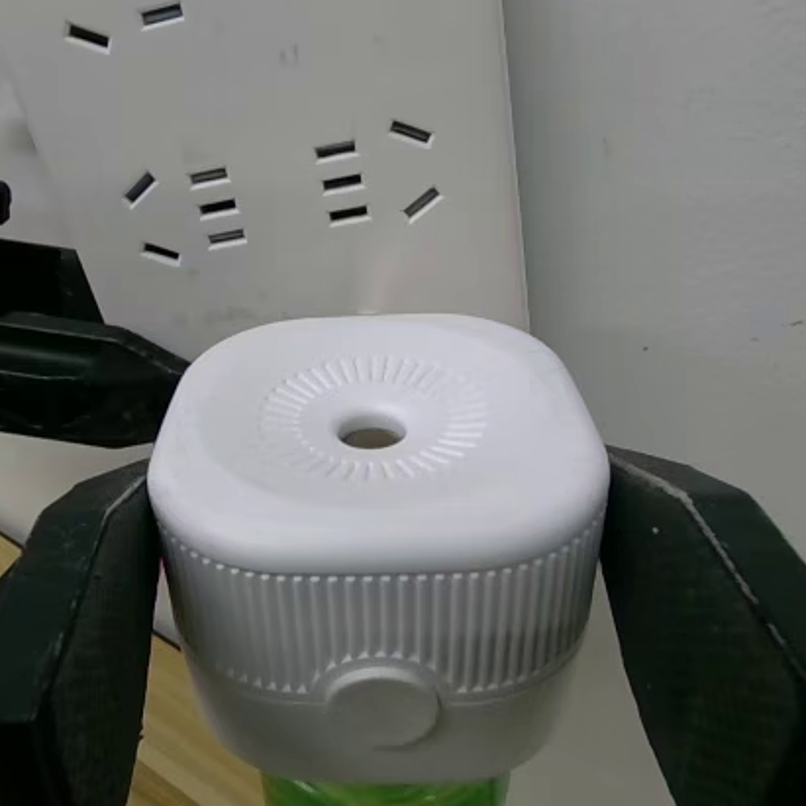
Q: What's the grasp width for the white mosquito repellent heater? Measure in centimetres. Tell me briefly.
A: Roughly 4.8 centimetres.
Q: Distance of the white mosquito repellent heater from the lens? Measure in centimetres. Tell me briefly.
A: Estimated at 7.8 centimetres.
